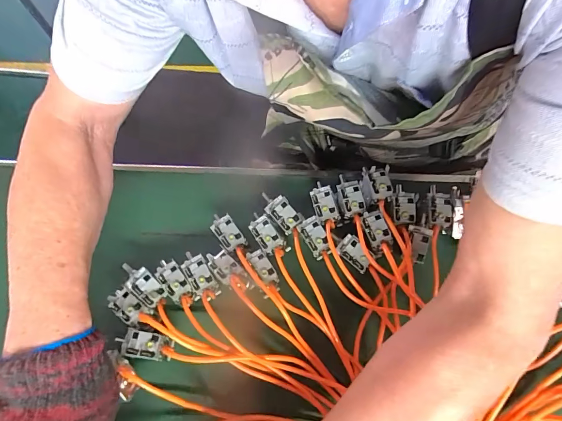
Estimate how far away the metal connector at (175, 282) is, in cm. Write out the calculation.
Edge pixels: (161, 260), (185, 295)
Real size: about 4.4 cm
Size in pixels = sqrt((185 - 161)^2 + (295 - 260)^2) = 42 px
Focal length: about 330 px
Depth = focal length * real size / size in pixels = 330 * 4.4 / 42 = 34.6 cm
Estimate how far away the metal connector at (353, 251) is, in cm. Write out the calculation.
Edge pixels: (340, 240), (368, 267)
Real size: about 4.1 cm
Size in pixels = sqrt((368 - 340)^2 + (267 - 240)^2) = 39 px
Depth = focal length * real size / size in pixels = 330 * 4.1 / 39 = 34.7 cm
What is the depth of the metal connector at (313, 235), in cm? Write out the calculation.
Edge pixels: (301, 222), (321, 257)
Real size: about 4.4 cm
Size in pixels = sqrt((321 - 301)^2 + (257 - 222)^2) = 40 px
Depth = focal length * real size / size in pixels = 330 * 4.4 / 40 = 36.3 cm
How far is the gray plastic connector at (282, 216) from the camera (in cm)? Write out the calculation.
Edge pixels: (262, 192), (295, 228)
Real size: about 5.5 cm
Size in pixels = sqrt((295 - 262)^2 + (228 - 192)^2) = 49 px
Depth = focal length * real size / size in pixels = 330 * 5.5 / 49 = 37.0 cm
